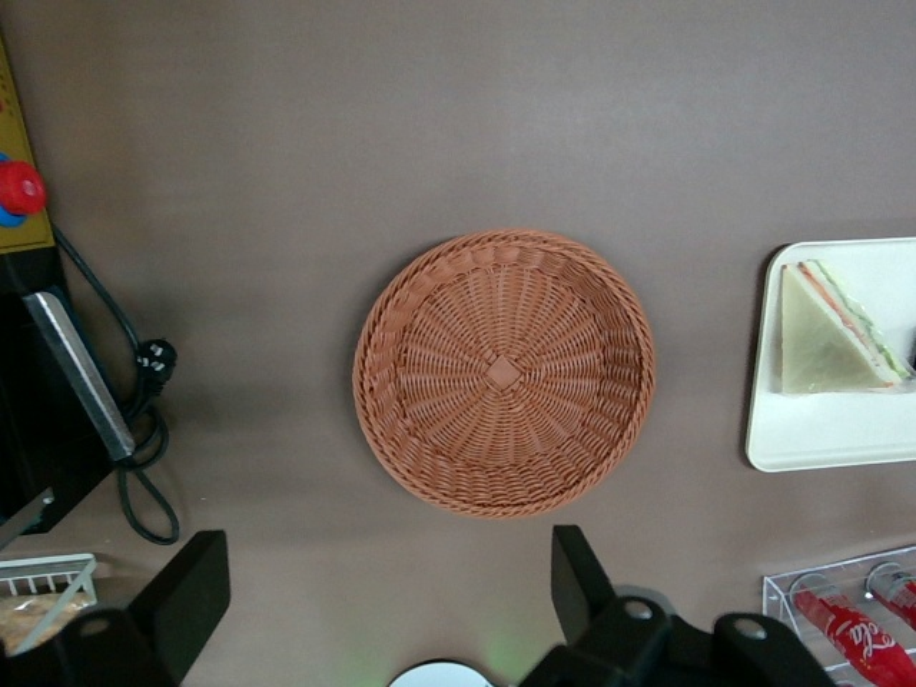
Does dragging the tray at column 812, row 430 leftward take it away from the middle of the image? no
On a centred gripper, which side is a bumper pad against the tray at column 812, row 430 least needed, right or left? left
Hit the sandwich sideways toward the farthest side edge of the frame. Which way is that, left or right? left
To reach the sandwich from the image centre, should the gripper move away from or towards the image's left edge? away from
